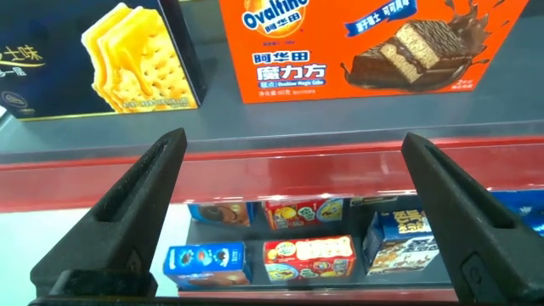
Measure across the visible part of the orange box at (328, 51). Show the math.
Physical span ≈ 20.8 cm
Edges: (230, 51), (497, 51)
Apparent span = 497 - 230 = 267 px
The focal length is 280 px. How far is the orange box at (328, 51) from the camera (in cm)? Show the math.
Depth = focal length × physical span / apparent span = 280 × 20.8 / 267 = 21.8 cm
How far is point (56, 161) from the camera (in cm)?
24.4
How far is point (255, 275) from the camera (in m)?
0.510
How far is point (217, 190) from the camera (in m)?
0.208
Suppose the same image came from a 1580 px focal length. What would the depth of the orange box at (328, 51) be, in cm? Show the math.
Depth = focal length × physical span / apparent span = 1580 × 20.8 / 267 = 123.1 cm
